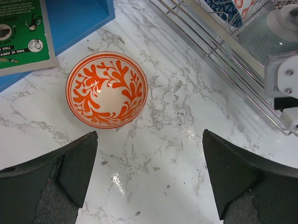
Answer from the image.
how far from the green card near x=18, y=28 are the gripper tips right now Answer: 29.7 cm
